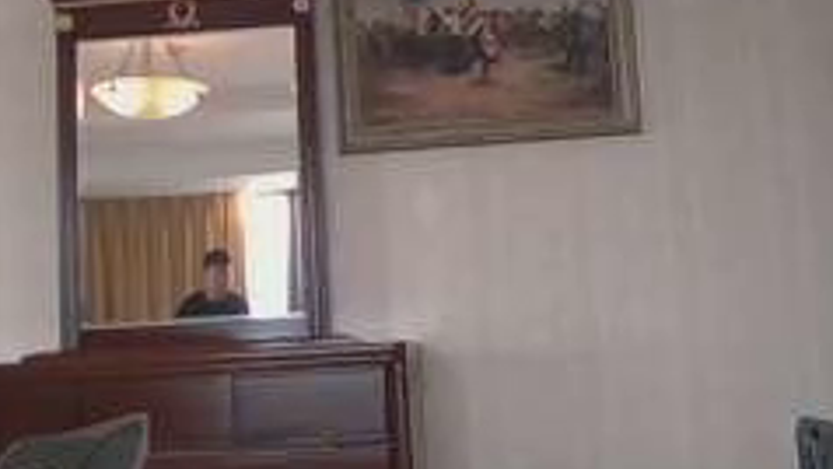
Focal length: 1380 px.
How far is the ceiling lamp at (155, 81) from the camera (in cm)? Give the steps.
Real size: about 23.0 cm
Edge pixels: (119, 118), (181, 56)
Size in pixels = sqrt((181 - 119)^2 + (118 - 56)^2) = 88 px
Depth = focal length * real size / size in pixels = 1380 * 23.0 / 88 = 360.7 cm
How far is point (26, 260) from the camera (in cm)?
361.2
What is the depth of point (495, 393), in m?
3.483
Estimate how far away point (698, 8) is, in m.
3.609
